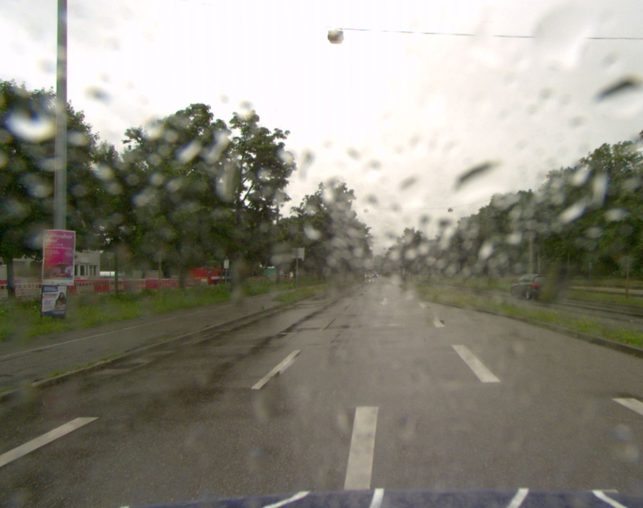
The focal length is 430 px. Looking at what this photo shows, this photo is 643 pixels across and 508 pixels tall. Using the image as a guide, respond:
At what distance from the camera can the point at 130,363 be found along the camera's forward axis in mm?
9011

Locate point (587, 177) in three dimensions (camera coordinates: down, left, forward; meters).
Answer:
(-10.08, -35.52, 52.71)

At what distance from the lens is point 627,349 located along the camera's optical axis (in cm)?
732

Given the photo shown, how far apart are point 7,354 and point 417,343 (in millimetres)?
8769

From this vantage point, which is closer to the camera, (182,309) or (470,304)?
(470,304)

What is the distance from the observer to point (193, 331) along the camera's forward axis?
13.0 meters

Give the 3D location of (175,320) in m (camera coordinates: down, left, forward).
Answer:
(2.38, 4.97, 15.82)

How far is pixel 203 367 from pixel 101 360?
2167mm

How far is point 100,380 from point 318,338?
4982 millimetres

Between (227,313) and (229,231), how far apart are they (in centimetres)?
1057

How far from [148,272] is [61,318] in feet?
179

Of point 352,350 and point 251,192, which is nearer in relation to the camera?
point 352,350

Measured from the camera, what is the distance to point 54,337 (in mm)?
12299

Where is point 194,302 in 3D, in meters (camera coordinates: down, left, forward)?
(2.48, 6.08, 22.20)

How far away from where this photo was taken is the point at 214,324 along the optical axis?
14.6 m

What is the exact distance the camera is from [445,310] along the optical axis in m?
17.4

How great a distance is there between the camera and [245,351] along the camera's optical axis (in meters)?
9.92

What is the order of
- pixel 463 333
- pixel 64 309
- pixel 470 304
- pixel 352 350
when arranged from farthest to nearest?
pixel 470 304, pixel 64 309, pixel 463 333, pixel 352 350

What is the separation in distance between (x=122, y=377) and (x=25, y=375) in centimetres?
145

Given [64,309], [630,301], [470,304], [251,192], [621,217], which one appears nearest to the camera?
[64,309]

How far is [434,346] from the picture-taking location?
915 centimetres

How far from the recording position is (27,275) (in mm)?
46742

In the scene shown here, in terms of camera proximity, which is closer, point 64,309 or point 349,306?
point 64,309
